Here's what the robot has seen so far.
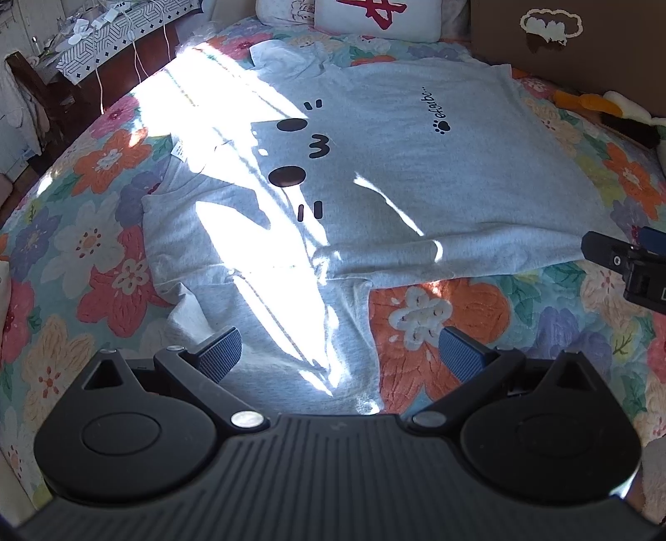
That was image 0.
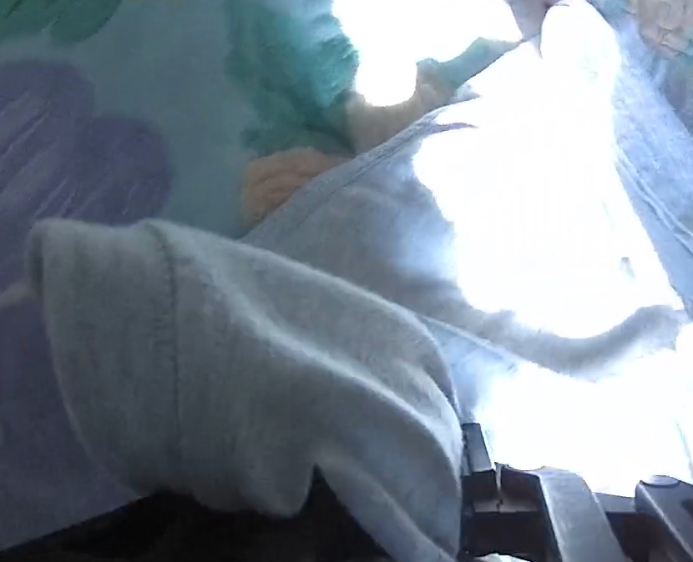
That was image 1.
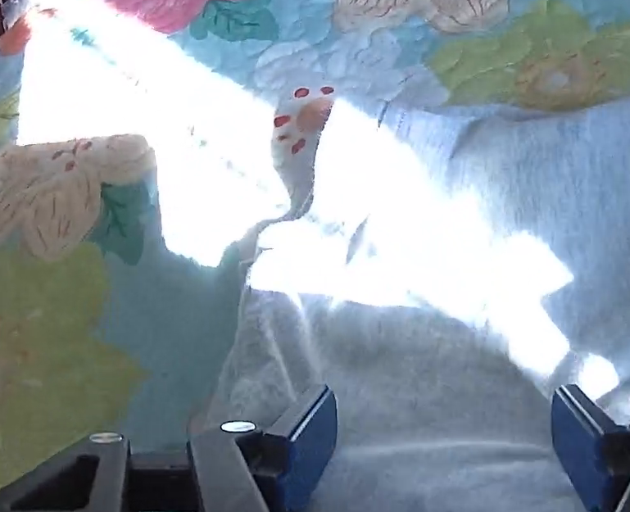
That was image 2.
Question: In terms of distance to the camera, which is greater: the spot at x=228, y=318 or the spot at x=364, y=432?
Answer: The spot at x=228, y=318.

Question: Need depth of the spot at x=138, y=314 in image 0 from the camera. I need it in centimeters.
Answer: 29.6 cm.

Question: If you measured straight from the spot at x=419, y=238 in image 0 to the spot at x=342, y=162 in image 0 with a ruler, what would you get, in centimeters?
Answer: 15.6 cm.

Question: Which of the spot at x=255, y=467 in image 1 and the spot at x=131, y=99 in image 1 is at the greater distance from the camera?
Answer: The spot at x=131, y=99 in image 1.

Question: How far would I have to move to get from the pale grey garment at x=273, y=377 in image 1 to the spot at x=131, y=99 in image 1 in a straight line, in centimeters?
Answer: 11.1 cm.

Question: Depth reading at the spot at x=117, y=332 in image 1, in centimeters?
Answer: 8.5 cm.

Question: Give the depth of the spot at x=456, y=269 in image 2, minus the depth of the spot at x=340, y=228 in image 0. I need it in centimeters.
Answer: -17.4 cm.

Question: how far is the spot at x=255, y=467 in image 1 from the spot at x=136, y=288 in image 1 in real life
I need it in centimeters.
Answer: 3.0 cm.

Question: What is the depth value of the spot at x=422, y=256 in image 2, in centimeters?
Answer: 18.5 cm.

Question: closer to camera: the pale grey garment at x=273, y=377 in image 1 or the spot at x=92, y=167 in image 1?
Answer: The pale grey garment at x=273, y=377 in image 1.

